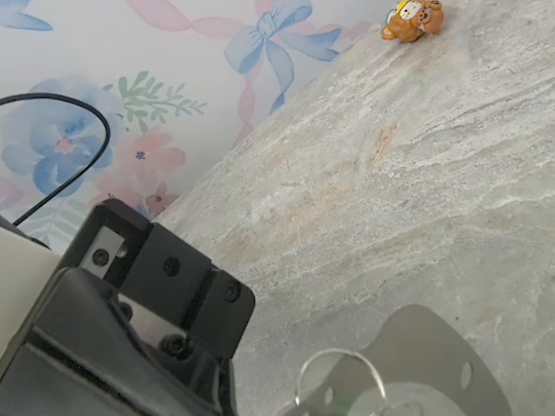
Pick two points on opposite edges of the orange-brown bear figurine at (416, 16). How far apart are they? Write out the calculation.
Actual size ≈ 6.7 cm
Endpoints: (384, 27), (442, 9)
Size in the image = √((442 − 384)² + (27 − 9)²) = 61 px
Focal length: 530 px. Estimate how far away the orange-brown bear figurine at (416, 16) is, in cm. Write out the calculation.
Depth = focal length × actual size / size in the image = 530 × 6.7 / 61 = 58.2 cm
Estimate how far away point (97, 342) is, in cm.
14.4
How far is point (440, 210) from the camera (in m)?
0.450
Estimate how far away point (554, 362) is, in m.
0.321
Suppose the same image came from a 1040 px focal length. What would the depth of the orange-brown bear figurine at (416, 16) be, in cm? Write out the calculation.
Depth = focal length × actual size / size in the image = 1040 × 6.7 / 61 = 114.2 cm
